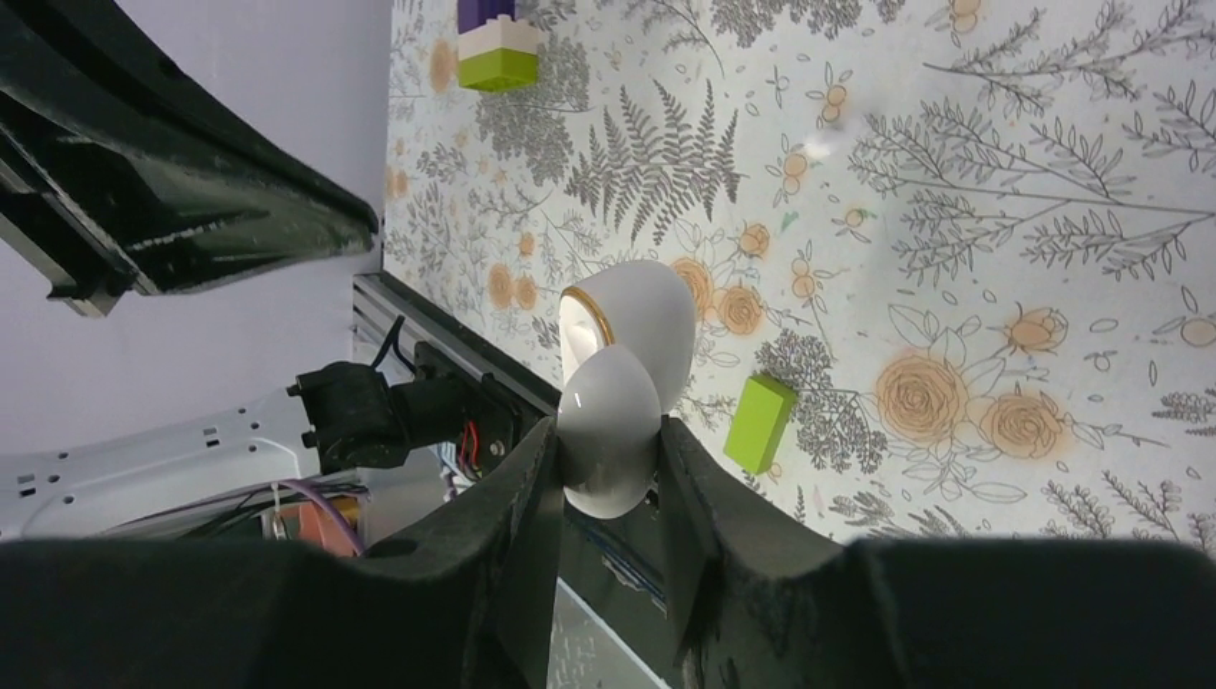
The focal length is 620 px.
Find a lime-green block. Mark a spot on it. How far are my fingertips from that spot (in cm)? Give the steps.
Where the fingertips would meet: pixel (610, 428), depth ≈ 14.9 cm
Lime-green block: pixel (766, 401), depth ≈ 32.8 cm
Ahead = object depth − fingertip depth = 32.8 − 14.9 = 17.9 cm
Right of the fingertips ≈ 8.1 cm
Down from the fingertips ≈ 0.8 cm
Straight-line distance = √(ahead² + right² + down²) = √(17.9² + 8.1² + 0.8²) = 19.7 cm
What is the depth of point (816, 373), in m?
0.32
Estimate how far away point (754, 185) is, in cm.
33.2
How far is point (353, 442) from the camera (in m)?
0.50
